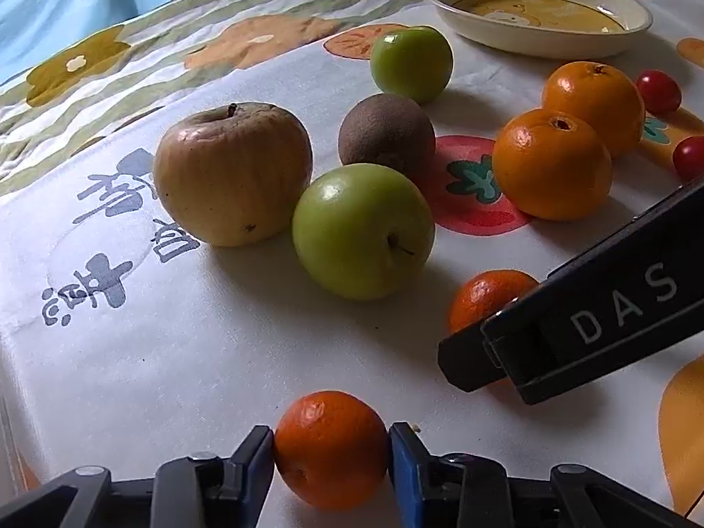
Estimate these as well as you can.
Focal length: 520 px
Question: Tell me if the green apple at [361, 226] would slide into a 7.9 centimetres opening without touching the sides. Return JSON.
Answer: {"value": true}

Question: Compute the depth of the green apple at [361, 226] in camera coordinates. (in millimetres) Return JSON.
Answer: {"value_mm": 187}

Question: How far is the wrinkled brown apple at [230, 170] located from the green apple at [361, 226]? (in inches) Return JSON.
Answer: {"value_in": 2.4}

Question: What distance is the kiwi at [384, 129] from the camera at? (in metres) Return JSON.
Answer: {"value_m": 0.242}

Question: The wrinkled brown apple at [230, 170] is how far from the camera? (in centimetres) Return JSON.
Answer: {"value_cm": 20.3}

